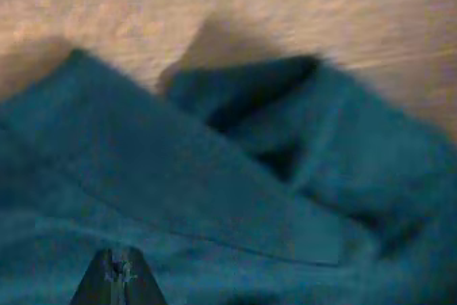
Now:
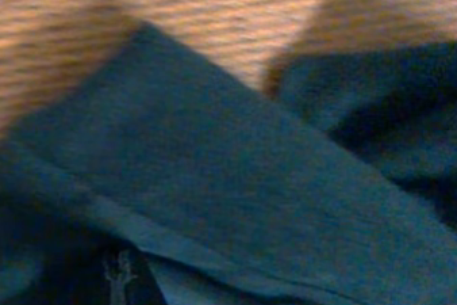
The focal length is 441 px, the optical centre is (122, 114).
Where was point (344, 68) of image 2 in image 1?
[211, 73]
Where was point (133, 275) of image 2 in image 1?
on the gripper
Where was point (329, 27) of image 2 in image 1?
[200, 44]
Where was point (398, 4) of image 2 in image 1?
[248, 31]
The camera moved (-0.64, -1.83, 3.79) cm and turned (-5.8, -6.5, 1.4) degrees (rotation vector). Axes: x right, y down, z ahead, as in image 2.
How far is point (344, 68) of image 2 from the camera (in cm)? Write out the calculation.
In image 1: (211, 73)
Lens distortion: small
With the camera's turn undone = (211, 73) rotated by (5.8, 6.5, -1.4) degrees = (265, 22)
Disparity in x = 265 − 344 = -79 px
Pixels from centre = 265 − 122 = 143 px
Depth = (focal length × move right − pixels from centre × move ahead) / disparity = (441 × (-0.64) − 143 × 3.79) / (-79) = (-282.24 − 541.97) / (-79) = -824.21 / (-79) = 10.4 cm
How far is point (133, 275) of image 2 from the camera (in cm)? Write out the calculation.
In image 1: it moves with the camera, so can't triangulate
Depth by eye ≈ 7.8 cm
